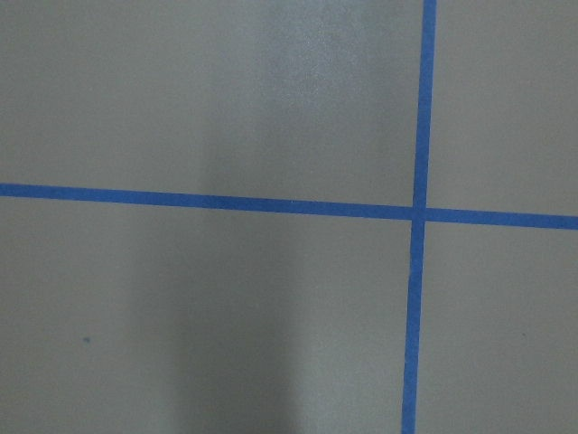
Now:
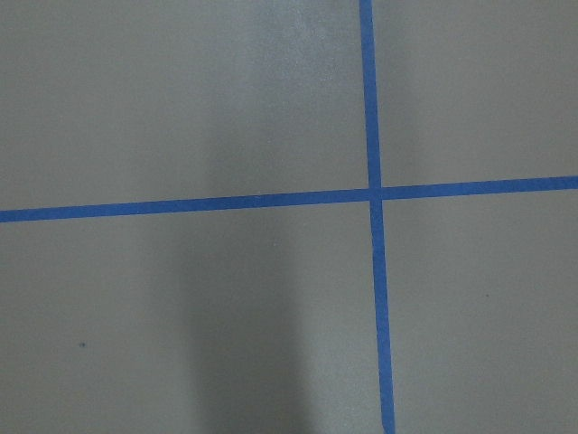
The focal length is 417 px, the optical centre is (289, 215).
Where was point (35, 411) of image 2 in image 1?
[25, 407]
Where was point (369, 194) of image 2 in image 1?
[412, 213]
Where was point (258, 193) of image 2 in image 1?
[294, 199]
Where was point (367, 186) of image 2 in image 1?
[410, 204]
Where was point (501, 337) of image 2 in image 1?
[535, 380]
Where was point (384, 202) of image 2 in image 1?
[427, 223]
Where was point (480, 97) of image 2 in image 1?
[539, 124]
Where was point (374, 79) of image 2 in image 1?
[430, 92]
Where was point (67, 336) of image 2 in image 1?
[69, 330]
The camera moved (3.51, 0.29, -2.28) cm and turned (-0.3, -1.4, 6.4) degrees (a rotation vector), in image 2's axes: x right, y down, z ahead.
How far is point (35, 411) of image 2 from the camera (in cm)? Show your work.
Match in image 1: (25, 407)
Lens distortion: small
With the camera's turn undone = (25, 407) rotated by (0.3, 1.4, -6.4) degrees = (62, 429)
Parallax in x = 62 − 35 = 27 px
Pixels from centre = 62 − 289 = -227 px
Depth = (focal length × move right − pixels from centre × move ahead) / parallax = (417 × 3.51 − (-227) × (-2.28)) / 27 = (1463.67 − 517.56) / 27 = 946.11 / 27 = 35.0 cm
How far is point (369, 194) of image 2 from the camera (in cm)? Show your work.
Match in image 1: (412, 213)
Lens distortion: small
With the camera's turn undone = (412, 213) rotated by (0.3, 1.4, -6.4) degrees = (422, 196)
Parallax in x = 422 − 369 = 53 px
Pixels from centre = 422 − 289 = 133 px
Depth = (focal length × move right − pixels from centre × move ahead) / parallax = (417 × 3.51 − 133 × (-2.28)) / 53 = (1463.67 − (-303.24)) / 53 = 1766.91 / 53 = 33.3 cm
